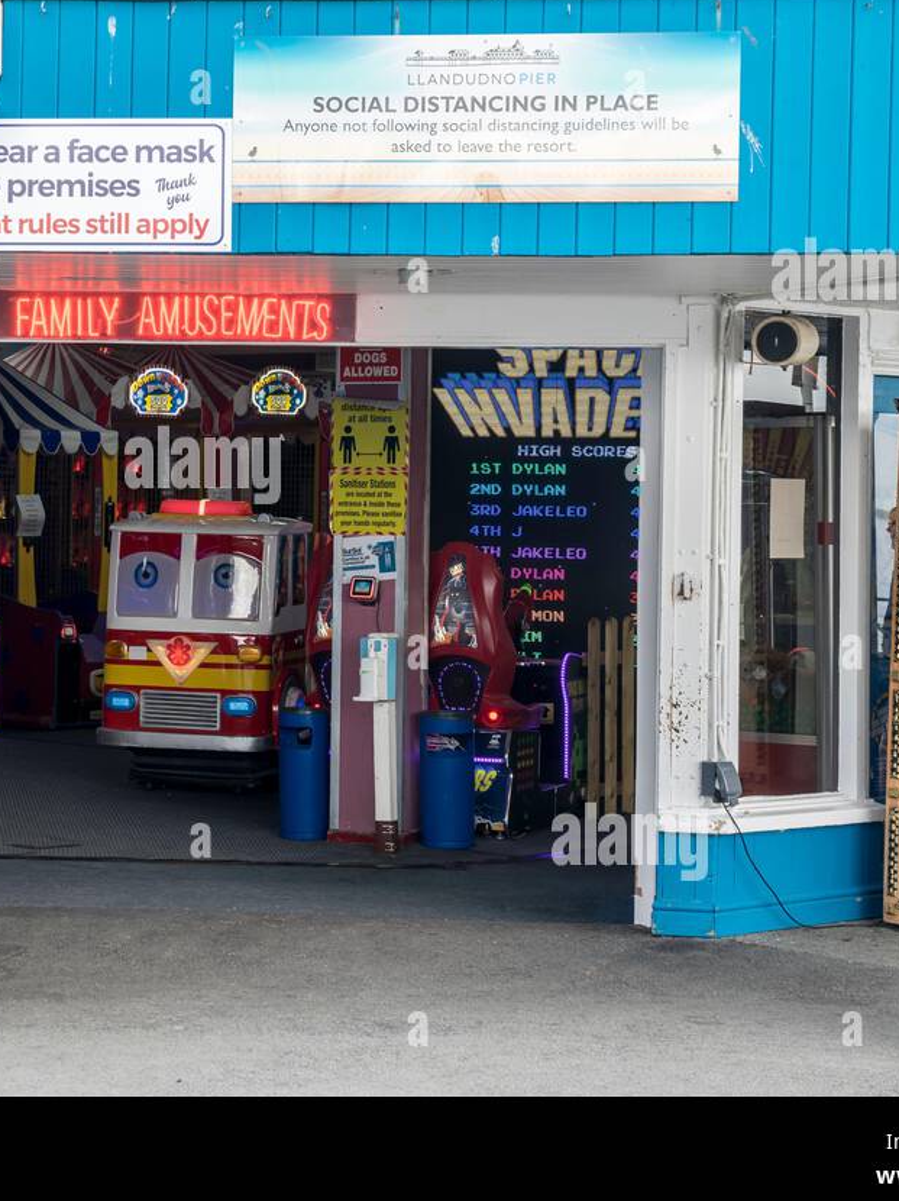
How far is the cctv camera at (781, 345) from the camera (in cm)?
947.7
